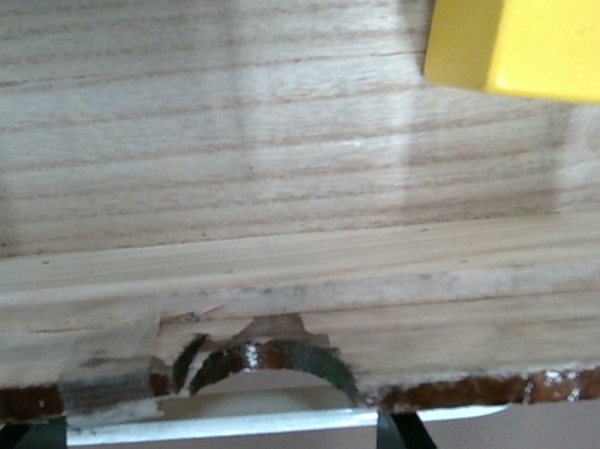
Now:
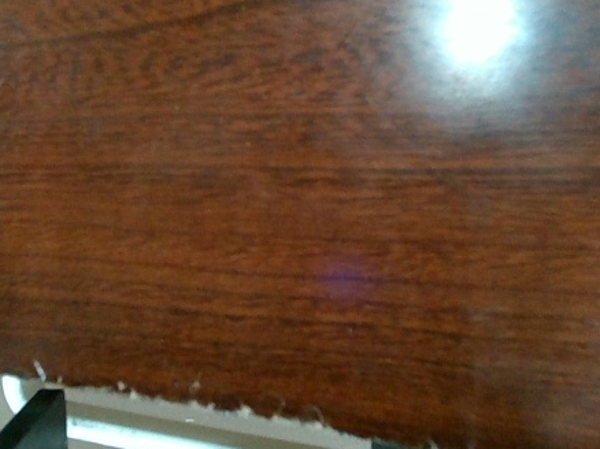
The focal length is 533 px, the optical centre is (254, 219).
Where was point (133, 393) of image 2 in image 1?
moved
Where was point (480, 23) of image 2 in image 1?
out of view
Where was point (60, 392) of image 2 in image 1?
on the gripper
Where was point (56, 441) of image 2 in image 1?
on the gripper
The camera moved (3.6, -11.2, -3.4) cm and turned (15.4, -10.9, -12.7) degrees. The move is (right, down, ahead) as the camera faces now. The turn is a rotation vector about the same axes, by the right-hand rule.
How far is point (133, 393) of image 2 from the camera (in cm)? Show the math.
In image 1: it moved, so can't triangulate
Depth by eye ≈ 11.4 cm
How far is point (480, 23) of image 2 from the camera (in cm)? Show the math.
In image 1: out of view, so can't triangulate
Depth by eye ≈ 10.1 cm
